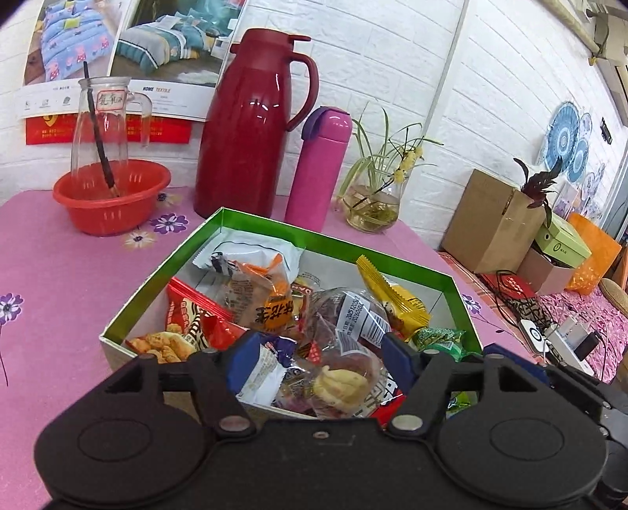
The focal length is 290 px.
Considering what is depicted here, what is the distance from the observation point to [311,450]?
2.03 inches

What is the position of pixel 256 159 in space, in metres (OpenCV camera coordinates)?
(-0.093, -0.154, 0.388)

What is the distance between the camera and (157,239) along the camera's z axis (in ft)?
1.106

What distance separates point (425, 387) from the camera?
0.246 ft

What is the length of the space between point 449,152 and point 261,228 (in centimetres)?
54.4

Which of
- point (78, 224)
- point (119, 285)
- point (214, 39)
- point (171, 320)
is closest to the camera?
point (171, 320)

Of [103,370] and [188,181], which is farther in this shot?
[188,181]

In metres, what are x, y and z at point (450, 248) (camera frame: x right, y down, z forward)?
(0.359, -0.055, 0.761)

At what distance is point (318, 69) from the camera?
0.431m

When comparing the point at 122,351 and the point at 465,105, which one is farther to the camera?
the point at 465,105

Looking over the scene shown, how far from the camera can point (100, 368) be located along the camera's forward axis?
17.4 centimetres

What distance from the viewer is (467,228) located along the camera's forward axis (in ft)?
2.311

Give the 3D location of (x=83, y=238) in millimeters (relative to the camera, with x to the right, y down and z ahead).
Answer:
(-314, -40, 289)

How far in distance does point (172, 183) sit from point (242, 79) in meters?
0.236

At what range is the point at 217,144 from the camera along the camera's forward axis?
0.367 meters

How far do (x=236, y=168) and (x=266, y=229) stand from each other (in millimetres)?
139

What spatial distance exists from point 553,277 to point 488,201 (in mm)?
378

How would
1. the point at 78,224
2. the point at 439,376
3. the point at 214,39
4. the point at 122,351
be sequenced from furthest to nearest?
1. the point at 214,39
2. the point at 78,224
3. the point at 122,351
4. the point at 439,376

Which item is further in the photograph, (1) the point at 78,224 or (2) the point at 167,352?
(1) the point at 78,224

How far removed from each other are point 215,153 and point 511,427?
427 millimetres

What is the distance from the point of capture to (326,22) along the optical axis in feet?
1.233

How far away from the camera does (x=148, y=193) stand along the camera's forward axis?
0.301m

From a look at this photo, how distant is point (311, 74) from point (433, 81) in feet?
1.092
